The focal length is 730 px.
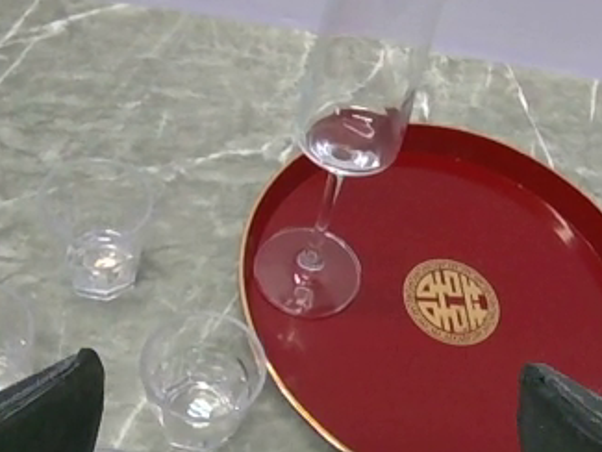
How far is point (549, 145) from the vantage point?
2.074 feet

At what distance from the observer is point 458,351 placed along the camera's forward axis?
18.87 inches

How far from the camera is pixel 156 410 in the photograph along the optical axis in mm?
423

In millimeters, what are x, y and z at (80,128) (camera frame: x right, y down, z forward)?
(-161, -70, 548)

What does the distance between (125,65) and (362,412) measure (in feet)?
1.109

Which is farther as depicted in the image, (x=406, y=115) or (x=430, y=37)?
(x=406, y=115)

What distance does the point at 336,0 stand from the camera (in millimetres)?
337

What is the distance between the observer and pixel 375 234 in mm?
529

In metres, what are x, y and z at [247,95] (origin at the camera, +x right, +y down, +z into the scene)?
(-0.042, -0.104, 0.601)

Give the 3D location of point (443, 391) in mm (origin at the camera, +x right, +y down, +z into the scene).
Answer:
(92, 107, 458)

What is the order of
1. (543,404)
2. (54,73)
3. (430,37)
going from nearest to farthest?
(543,404)
(430,37)
(54,73)

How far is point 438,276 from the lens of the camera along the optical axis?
20.31 inches

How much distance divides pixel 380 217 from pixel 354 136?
6.80 inches

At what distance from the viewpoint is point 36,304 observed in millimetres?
453

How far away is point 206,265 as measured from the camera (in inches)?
19.37

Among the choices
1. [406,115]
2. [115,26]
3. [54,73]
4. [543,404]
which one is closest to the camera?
[543,404]

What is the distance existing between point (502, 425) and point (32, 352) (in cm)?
29.4

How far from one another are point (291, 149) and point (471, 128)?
0.165 metres

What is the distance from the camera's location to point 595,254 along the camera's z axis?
1.817ft

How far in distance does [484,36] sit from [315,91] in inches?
14.37

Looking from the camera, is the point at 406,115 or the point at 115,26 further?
the point at 115,26

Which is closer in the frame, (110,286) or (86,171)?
(110,286)

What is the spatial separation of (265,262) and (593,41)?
403 mm
